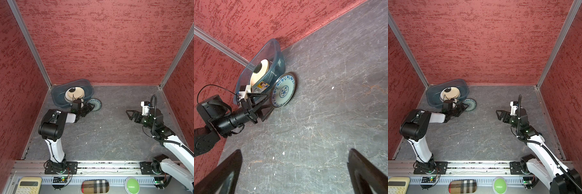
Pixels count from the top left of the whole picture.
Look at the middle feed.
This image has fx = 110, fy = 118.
Operator: How much left-right adjustment before the fingers are lined up with the plastic bin located at (280, 62)?
(1) 5.2 centimeters to the left
(2) 5.2 centimeters to the right
Robot: 1
Operator: Are the gripper fingertips closer than 20 centimeters to the blue floral plate located at (283, 90)?
(1) No
(2) Yes
Robot: 1
Operator: Along the approach axis only, how far from the fingertips to the plastic bin located at (280, 62)?
(1) 25.2 centimeters
(2) 44.0 centimeters
Robot: 2
